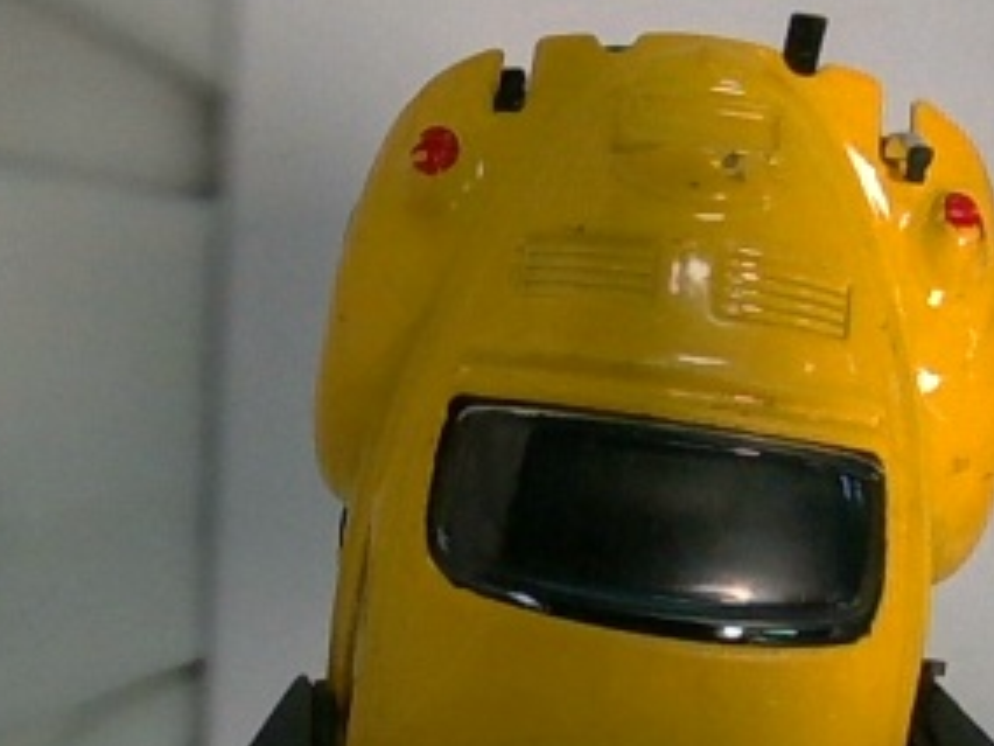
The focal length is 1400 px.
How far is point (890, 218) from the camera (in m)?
0.090
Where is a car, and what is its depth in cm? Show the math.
Location: (670, 387)
Edge pixels: (340, 549), (925, 608)
Span in pixels = sqrt((925 - 340)**2 + (608 - 549)**2) = 588 px
Actual span ~ 3.6 cm
Depth = focal length * actual span / span in pixels = 1400 * 3.6 / 588 = 8.6 cm
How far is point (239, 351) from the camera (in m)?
0.390
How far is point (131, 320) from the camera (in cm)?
35.9
